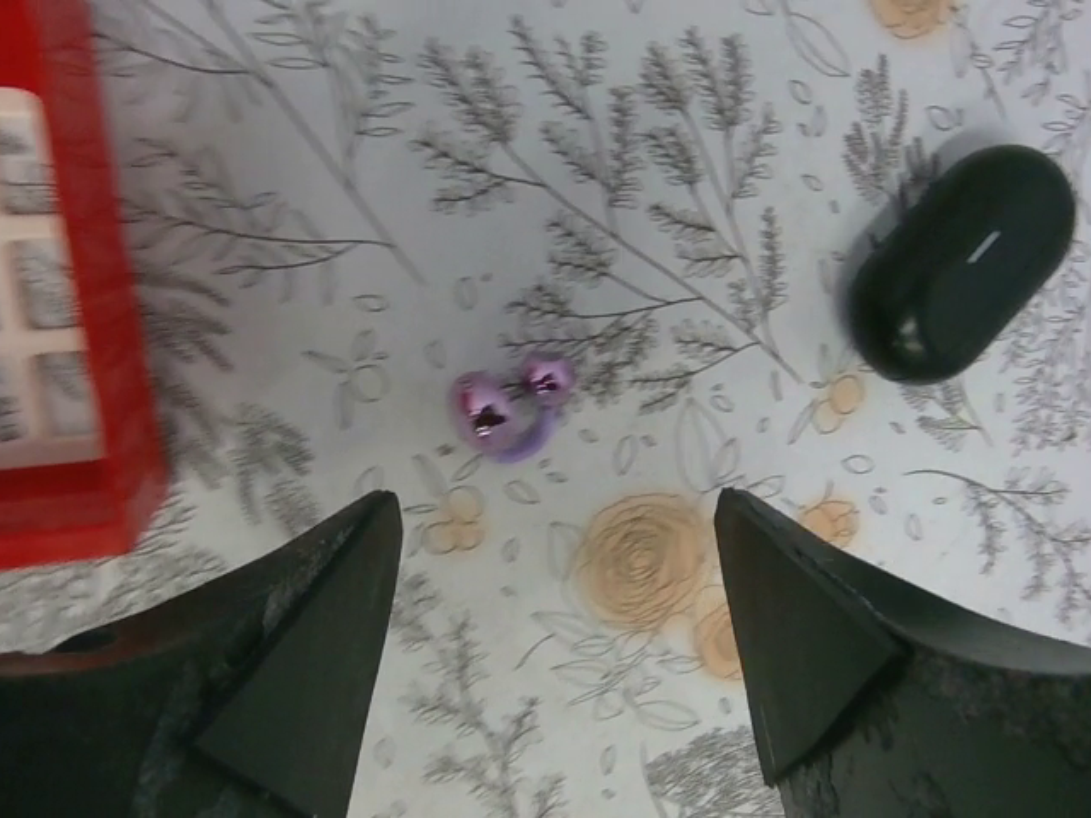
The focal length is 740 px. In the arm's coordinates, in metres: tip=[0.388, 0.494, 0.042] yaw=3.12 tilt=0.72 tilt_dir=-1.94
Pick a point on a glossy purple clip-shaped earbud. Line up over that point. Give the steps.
Glossy purple clip-shaped earbud: pixel (481, 404)
Going straight down, the gripper lands at: (521, 467)
Error right in the image ≈ -0.010 m
Error up in the image ≈ 0.017 m
Image right, in the arm's axes = (cos(yaw), sin(yaw)) = (cos(3.12), sin(3.12)) = (-1.000, 0.022)
Image up, in the arm's axes = (-sin(yaw), cos(yaw)) = (-0.022, -1.000)
Move = error right × image right + error up × image up = -0.010 × (-1.000, 0.022) + 0.017 × (-0.022, -1.000) = (0.010, -0.017) m
New position = tip + move = (0.388, 0.494) + (0.010, -0.017) = (0.398, 0.477) m
Length of the move = √(0.010² + (-0.017)²) = 0.01972 m
Lined up before the move (within 0.02 m)? 0.01972 < 0.02, so yes
